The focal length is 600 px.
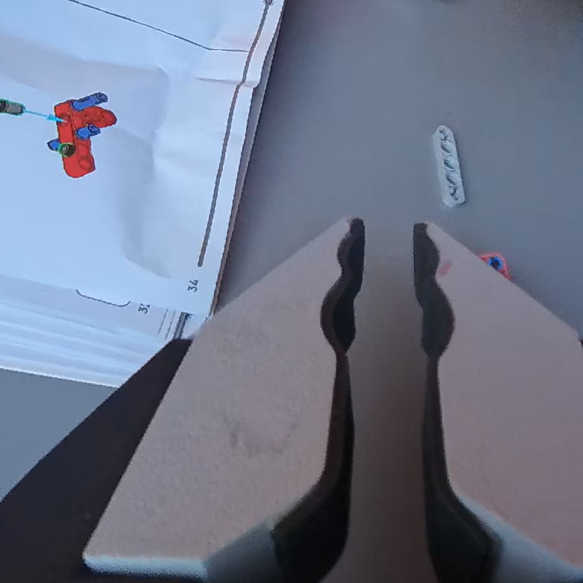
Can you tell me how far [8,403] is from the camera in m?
0.158

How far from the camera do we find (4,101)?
7.43 inches

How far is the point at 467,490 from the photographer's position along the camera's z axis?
69 millimetres

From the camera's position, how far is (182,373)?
9.3cm

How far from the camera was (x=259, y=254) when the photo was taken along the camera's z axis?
194 mm

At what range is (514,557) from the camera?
0.063 m

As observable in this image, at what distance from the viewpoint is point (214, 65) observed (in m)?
0.208

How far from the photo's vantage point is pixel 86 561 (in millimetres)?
70

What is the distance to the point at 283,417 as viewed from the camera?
0.273 ft
